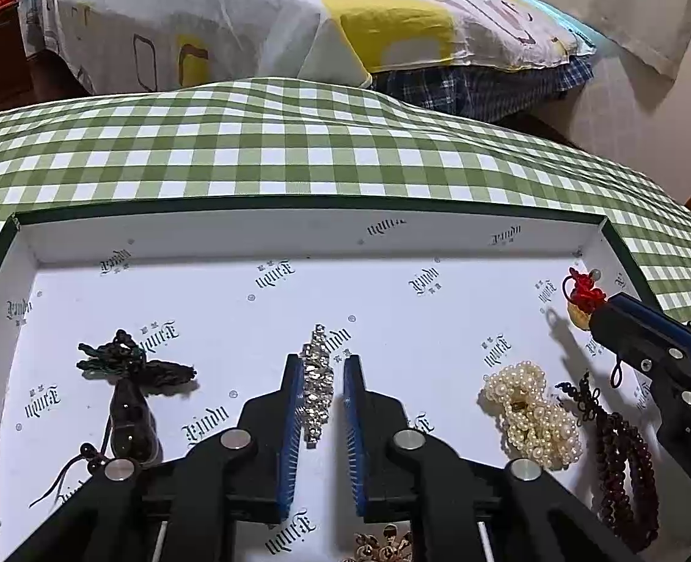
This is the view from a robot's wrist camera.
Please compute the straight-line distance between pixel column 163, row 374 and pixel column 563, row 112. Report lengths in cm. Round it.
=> approximately 174 centimeters
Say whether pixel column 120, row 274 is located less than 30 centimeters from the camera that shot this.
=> yes
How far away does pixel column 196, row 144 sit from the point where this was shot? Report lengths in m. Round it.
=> approximately 0.21 meters
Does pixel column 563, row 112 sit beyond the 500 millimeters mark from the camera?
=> yes
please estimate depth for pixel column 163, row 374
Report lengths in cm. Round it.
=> approximately 12 centimeters
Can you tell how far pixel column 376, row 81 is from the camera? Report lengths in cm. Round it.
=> approximately 37 centimeters
